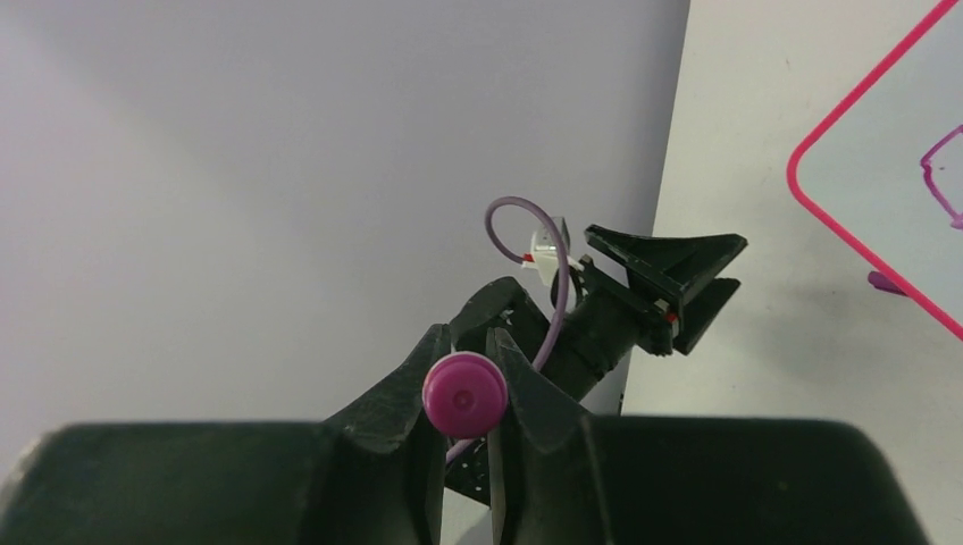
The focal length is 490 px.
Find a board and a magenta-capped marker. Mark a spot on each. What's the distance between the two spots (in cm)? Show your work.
Board: at (873, 173), depth ≈ 27.1 cm
Magenta-capped marker: at (466, 388), depth ≈ 8.7 cm
Offset across the image ≈ 23.5 cm
Depth offset = 27.1 - 8.7 = 18.4 cm
Total distance = √(offset across the image² + depth offset²) = √(23.5² + 18.4²) = 29.8 cm
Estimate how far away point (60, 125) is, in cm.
55.3
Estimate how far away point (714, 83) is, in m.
0.637
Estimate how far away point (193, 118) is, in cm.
58.6
